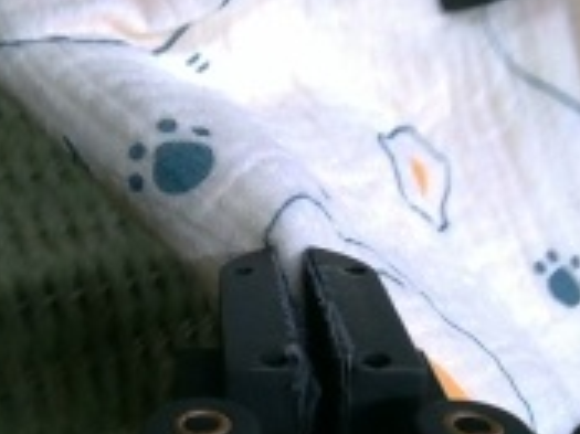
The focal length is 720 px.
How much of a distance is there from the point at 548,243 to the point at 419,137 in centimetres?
4.7

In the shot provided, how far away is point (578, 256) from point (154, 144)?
0.456 ft

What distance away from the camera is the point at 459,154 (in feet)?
0.659

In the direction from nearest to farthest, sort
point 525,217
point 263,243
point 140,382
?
point 263,243, point 525,217, point 140,382

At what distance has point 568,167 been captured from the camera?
21.3 centimetres

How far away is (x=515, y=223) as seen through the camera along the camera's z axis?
201mm

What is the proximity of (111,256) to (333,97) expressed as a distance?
115mm

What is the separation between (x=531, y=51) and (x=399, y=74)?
0.044m

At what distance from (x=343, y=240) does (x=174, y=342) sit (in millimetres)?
135

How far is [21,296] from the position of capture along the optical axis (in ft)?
0.761

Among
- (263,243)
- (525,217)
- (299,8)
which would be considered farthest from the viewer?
(525,217)

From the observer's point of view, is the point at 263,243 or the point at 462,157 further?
the point at 462,157

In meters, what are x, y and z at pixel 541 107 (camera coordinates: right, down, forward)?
(0.071, -0.031, 0.213)

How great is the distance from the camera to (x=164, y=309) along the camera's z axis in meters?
0.260

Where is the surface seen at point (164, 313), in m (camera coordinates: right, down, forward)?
(-0.046, 0.035, 0.259)

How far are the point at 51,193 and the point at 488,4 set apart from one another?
15.8 centimetres

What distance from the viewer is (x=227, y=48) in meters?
0.171

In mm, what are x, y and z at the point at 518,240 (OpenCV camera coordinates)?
(61, 7, 200)

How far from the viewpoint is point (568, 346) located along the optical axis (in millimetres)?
194

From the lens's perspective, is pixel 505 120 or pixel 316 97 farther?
pixel 505 120

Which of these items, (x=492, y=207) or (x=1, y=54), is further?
(x=492, y=207)

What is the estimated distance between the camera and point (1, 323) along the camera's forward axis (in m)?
0.224

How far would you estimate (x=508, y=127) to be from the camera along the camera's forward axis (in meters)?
0.208
